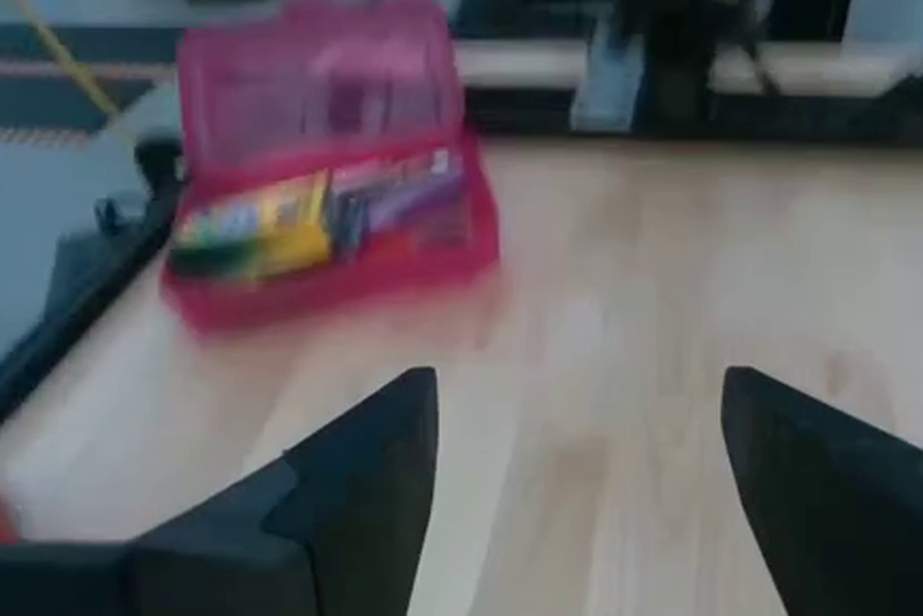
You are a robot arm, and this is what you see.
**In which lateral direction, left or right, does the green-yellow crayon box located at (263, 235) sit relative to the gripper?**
left

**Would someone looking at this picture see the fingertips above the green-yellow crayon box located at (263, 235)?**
no

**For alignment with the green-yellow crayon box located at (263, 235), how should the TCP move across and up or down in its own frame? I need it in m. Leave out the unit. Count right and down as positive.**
(-0.18, 0.07)

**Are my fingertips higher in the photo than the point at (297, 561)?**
yes

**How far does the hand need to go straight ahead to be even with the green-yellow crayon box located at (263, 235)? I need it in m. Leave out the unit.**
0.33

